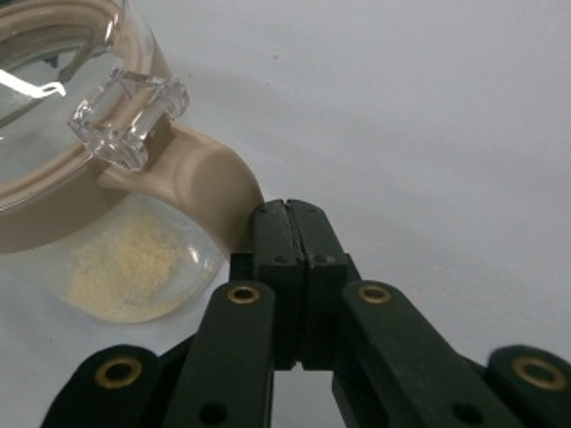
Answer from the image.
Can you tell me which is farther away, pixel [193, 57] or the beige handle at [204, 182]?
pixel [193, 57]
From the camera's point of view, is pixel [49, 200] or pixel [464, 261] farther away?
pixel [464, 261]
Tell me the distance between the camera and pixel [18, 377]. I need it in cm. Digits only.
14.8
How far from the camera would you say pixel [370, 74] is, in cm? Digits only.
21.2
How far from pixel [18, 377] is the beige handle at [204, 182], in cm? Digits only.
13.5
How far does the camera sit from pixel [41, 386], in cm? Digits only.
14.6
